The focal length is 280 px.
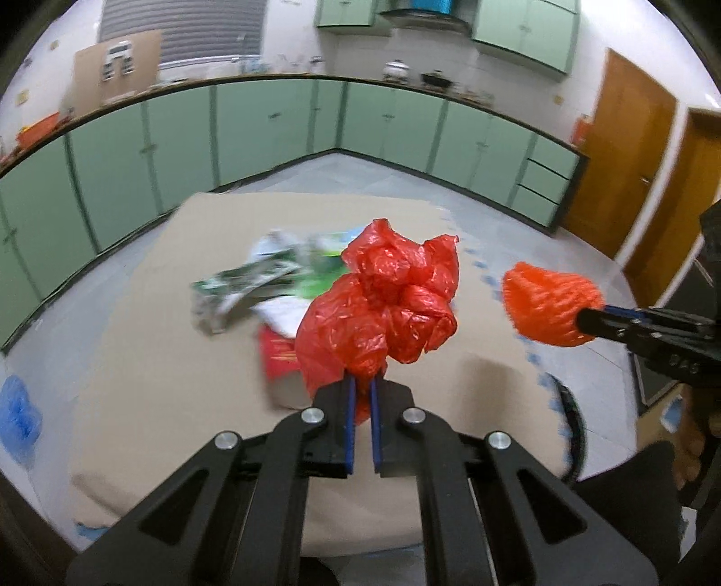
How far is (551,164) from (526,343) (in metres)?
2.03

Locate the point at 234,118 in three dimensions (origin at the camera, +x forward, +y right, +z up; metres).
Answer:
(1.323, -0.794, 1.092)

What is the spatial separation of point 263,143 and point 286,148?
0.26 meters

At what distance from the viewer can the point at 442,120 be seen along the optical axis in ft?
6.00

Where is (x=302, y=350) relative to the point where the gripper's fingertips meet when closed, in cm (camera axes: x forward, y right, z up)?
(0.1, -3.0, 0.8)

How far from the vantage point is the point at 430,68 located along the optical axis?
1.94 m

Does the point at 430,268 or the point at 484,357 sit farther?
the point at 484,357

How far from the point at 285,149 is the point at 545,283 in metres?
2.16

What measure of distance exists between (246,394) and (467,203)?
2.17 metres

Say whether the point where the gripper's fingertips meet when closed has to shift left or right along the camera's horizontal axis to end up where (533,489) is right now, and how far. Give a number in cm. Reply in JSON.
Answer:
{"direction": "right", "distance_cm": 4.6}

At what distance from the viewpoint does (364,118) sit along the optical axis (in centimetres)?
213.3

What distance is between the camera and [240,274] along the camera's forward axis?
29.8 cm

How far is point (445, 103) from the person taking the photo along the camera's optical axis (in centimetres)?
172.6

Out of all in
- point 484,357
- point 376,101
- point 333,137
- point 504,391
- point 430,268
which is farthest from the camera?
point 333,137

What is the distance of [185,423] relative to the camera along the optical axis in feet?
0.65

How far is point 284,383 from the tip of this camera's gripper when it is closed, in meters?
0.11

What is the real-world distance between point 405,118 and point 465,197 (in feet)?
2.77

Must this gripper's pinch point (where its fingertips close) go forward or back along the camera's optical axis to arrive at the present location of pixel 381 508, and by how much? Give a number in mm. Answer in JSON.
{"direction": "forward", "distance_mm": 46}

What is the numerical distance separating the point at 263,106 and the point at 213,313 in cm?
180.5

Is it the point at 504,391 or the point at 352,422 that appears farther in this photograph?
the point at 504,391

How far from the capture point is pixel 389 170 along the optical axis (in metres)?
2.28

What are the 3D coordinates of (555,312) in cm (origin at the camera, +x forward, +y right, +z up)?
(15.6, 13.1, -1.1)

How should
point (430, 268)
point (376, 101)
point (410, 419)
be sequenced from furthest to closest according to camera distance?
point (376, 101)
point (430, 268)
point (410, 419)

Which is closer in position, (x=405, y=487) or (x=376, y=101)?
(x=405, y=487)

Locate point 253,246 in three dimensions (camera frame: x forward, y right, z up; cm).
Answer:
(39.4, -16.7, 7.4)

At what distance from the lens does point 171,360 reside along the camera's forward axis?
239 mm

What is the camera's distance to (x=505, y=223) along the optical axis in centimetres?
187.4
